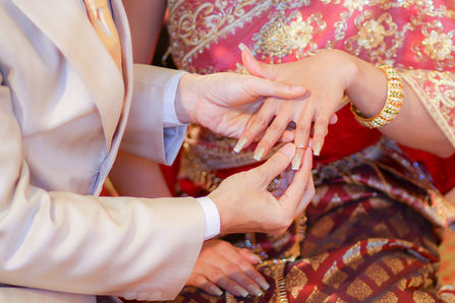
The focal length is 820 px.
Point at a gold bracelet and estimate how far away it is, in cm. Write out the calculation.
Pixel: (389, 103)
Opposite edges: (370, 127), (399, 75)
Span in the image = sqrt((399 - 370)^2 + (127 - 75)^2) = 60 px
Actual span: about 7.0 cm
Depth = focal length * actual span / span in the image = 820 * 7.0 / 60 = 95.7 cm
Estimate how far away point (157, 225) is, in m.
0.797
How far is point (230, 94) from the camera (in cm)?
92.5
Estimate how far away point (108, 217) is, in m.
0.786
